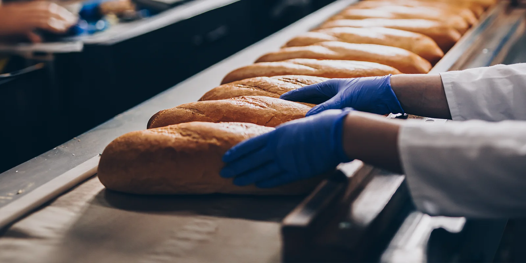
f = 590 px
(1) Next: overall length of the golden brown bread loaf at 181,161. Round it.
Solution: Roughly 32cm.
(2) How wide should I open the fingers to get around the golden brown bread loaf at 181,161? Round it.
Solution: Roughly 10cm.
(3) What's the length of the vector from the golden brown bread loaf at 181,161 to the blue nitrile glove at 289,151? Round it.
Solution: Roughly 17cm.
